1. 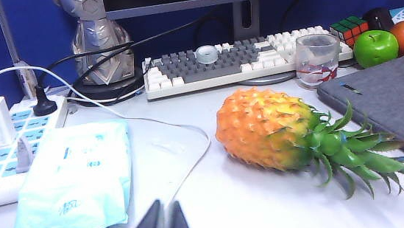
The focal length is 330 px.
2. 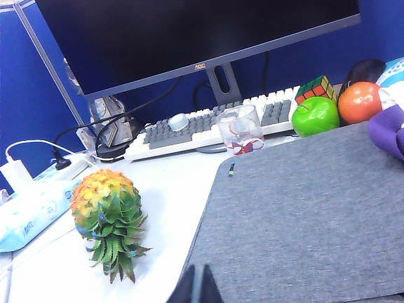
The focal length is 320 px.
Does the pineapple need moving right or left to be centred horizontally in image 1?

Left

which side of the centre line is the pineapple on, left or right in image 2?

Left

